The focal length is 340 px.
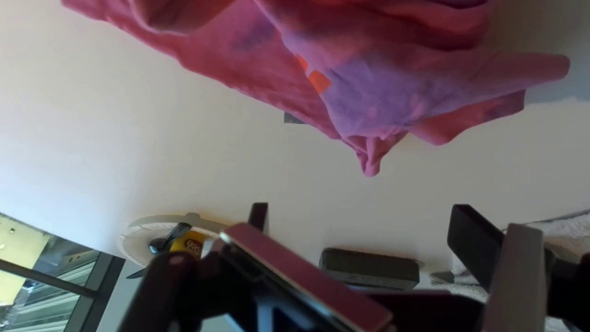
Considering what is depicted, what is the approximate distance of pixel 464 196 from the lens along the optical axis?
1.040 feet

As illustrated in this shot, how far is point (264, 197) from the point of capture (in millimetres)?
372

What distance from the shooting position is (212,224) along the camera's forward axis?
44.0 centimetres

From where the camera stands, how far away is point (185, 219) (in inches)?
17.06

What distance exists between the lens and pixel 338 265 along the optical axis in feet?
1.503

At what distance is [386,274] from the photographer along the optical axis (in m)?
0.452

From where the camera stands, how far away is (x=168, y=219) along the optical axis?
439 millimetres
